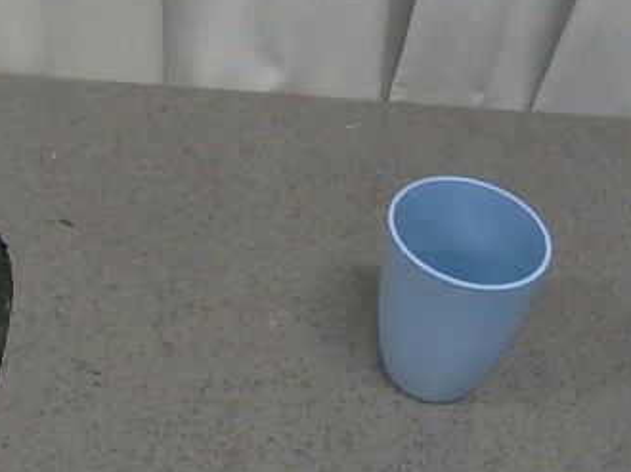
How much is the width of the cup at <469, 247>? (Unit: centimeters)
7.1 cm
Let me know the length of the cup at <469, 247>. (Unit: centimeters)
11.6 cm
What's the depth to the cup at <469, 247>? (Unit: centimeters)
41.8 cm
